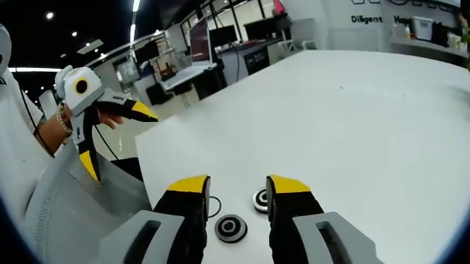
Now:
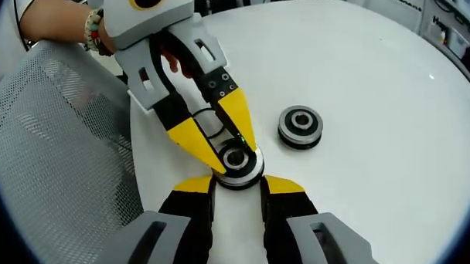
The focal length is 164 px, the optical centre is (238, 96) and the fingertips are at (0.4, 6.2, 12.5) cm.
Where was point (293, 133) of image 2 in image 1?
[262, 206]
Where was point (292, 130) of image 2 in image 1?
[261, 204]
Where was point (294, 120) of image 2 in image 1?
[261, 198]
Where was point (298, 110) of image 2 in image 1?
[265, 190]
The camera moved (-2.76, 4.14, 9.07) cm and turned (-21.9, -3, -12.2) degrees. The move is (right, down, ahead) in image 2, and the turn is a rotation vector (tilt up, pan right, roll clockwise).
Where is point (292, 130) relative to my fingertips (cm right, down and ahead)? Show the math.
Match in image 1: (261, 204)
Lens distortion: too large to triangulate
Estimated depth ≈ 13.2 cm
Right of the camera ≈ 4.6 cm
Down from the camera ≈ 3.0 cm
Offset = (right, down, depth) − fingertips = (4.6, 3.0, 13.2) − (0.4, 6.2, 12.5) = (4.2, -3.2, 0.7) cm
Is that point where the fingertips would close? no
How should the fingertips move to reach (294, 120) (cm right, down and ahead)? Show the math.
Match in image 1: (261, 198)
Lens distortion: significant, but it mostly cancels in the depth
Corrected for the turn = (261, 198) rotated by (21.9, 3, 12.2) degrees = (253, 128)
Disparity in x = 253 − 294 = -41 px
Pixels from centre = 253 − 238 = 15 px
Depth = (focal length × move right − pixels from centre × move ahead) / disparity = (164 × (-2.76) − 15 × 9.07) / (-41) = (-452.64 − 136.05) / (-41) = -588.69 / (-41) = 14.4 cm
Right of the camera ≈ 5.1 cm
Down from the camera ≈ 2.2 cm
Offset = (right, down, depth) − fingertips = (5.1, 2.2, 14.4) − (0.4, 6.2, 12.5) = (4.7, -4.0, 1.9) cm
Is that point where the fingertips would close? no
